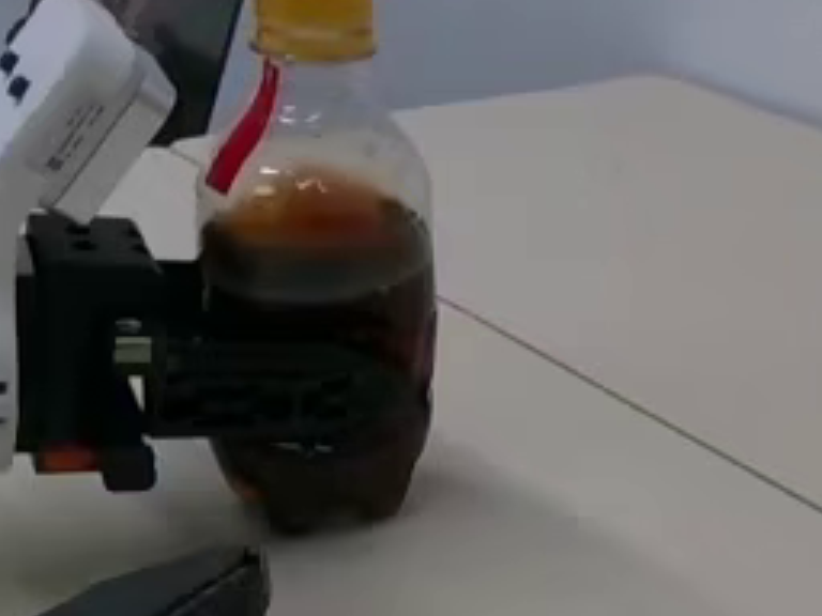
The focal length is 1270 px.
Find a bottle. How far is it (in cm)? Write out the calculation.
Location: (316, 255)
Edges: (200, 249), (428, 238)
Apparent size = √((428 − 200)² + (249 − 238)²) = 228 px
Actual size ≈ 6.2 cm
Distance = focal length × actual size / apparent size = 1270 × 6.2 / 228 = 34.5 cm
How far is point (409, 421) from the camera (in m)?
0.36
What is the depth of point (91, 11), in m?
0.29
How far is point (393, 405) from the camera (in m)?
0.35
